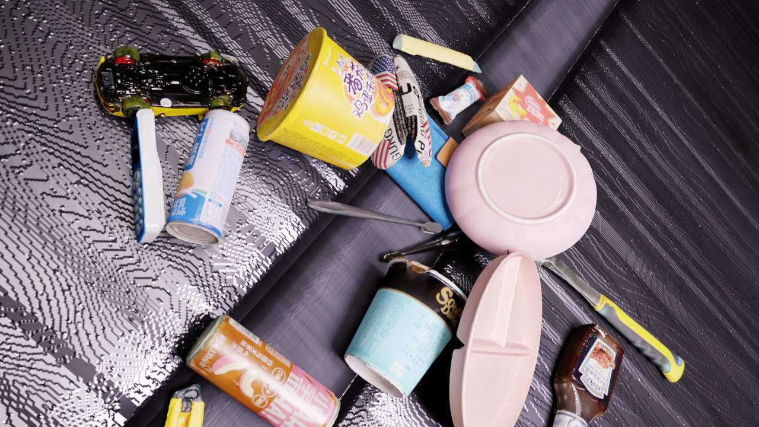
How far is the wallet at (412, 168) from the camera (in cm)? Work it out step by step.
Edges: (394, 163), (453, 224)
Real size across the view ≈ 11.2 cm
Apparent size = √((453 − 394)² + (224 − 163)²) = 85 px
Focal length ≈ 540 px
Distance from the camera = focal length × real size / apparent size = 540 × 11.2 / 85 = 71.2 cm
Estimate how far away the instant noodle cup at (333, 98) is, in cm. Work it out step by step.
Edges: (321, 27), (264, 141)
Real size across the view ≈ 14.5 cm
Apparent size = √((321 − 264)² + (141 − 27)²) = 127 px
Distance from the camera = focal length × real size / apparent size = 540 × 14.5 / 127 = 61.7 cm
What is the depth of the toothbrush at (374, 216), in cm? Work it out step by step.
Edges: (307, 202), (442, 229)
Real size across the view ≈ 16.9 cm
Apparent size = √((442 − 307)² + (229 − 202)²) = 138 px
Distance from the camera = focal length × real size / apparent size = 540 × 16.9 / 138 = 66.1 cm
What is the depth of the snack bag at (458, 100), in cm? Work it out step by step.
Edges: (438, 112), (481, 82)
Real size across the view ≈ 7.6 cm
Apparent size = √((481 − 438)² + (112 − 82)²) = 52 px
Distance from the camera = focal length × real size / apparent size = 540 × 7.6 / 52 = 78.9 cm
